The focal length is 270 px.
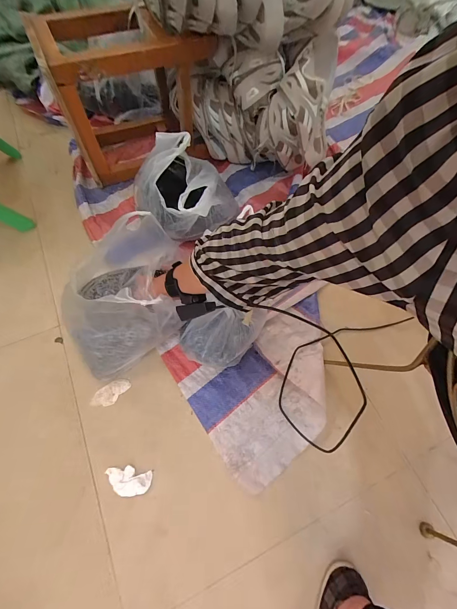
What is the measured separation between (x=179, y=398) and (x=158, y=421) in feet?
0.205

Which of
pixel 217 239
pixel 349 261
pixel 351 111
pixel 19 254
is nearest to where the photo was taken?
pixel 349 261

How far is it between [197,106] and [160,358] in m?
0.695

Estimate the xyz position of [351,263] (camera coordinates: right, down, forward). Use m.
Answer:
(0.098, -0.033, 0.217)

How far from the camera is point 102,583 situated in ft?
1.733

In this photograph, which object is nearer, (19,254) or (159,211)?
(159,211)

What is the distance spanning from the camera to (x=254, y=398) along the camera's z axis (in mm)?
610

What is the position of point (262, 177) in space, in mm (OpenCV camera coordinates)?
(107, -400, 858)

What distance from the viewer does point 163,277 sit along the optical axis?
1.639ft

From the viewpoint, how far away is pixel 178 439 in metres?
0.574

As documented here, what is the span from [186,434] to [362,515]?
1.241ft

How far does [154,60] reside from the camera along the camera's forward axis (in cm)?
62.0

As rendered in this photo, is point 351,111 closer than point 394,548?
No

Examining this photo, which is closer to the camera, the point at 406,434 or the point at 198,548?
the point at 198,548

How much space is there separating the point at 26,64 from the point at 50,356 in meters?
1.116

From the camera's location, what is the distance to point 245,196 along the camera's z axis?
0.829m

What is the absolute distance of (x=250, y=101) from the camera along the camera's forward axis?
0.700 metres

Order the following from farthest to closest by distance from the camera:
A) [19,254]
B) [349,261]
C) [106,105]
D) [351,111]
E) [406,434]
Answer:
[351,111] > [106,105] > [19,254] > [406,434] > [349,261]

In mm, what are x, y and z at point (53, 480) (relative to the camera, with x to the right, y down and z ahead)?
(-397, 402, 618)

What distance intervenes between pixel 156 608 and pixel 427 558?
0.502 metres

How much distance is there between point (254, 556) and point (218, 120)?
1043 mm

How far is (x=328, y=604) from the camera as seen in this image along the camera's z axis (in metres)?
0.444

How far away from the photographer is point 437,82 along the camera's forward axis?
0.126m
